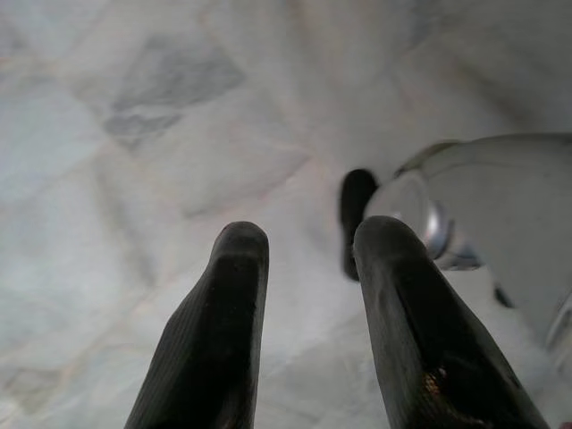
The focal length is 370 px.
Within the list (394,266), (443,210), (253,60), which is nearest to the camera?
(394,266)

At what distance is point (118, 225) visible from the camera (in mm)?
634

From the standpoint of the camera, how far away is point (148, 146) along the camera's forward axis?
0.623m

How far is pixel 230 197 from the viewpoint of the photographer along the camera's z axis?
625 mm

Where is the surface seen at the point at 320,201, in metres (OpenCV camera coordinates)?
(0.054, -0.016, 0.622)

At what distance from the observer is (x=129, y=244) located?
63.6cm

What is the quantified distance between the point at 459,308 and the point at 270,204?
1.846ft

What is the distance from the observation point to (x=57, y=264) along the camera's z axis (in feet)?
2.101

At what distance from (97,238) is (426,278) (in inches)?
26.46

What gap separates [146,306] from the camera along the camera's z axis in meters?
0.643

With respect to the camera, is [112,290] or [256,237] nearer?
[256,237]

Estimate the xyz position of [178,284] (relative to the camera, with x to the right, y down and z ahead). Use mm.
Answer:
(-194, 130, 638)

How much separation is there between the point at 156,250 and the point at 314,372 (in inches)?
13.83

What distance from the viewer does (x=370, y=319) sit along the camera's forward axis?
88mm

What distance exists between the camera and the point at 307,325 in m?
0.638

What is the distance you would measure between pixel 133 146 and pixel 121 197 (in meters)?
0.090

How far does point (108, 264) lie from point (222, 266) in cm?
64.6

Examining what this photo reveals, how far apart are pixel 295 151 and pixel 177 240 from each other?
0.256 meters

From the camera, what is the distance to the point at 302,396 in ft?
2.126

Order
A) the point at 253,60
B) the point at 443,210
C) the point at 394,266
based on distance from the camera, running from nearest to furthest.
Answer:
the point at 394,266 < the point at 443,210 < the point at 253,60

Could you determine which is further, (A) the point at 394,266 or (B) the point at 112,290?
(B) the point at 112,290

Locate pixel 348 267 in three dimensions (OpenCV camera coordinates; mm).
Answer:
(102, 97, 624)

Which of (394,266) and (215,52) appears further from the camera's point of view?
(215,52)
